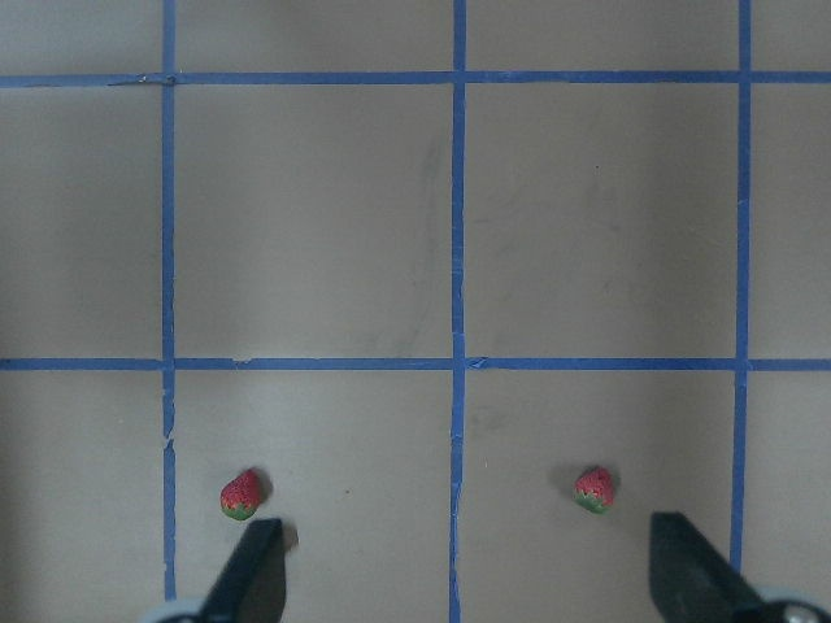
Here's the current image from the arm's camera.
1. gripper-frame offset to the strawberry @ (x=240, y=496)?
left: 15.6 centimetres / down: 12.1 centimetres / forward: 30.8 centimetres
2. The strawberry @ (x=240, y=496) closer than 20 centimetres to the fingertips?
no
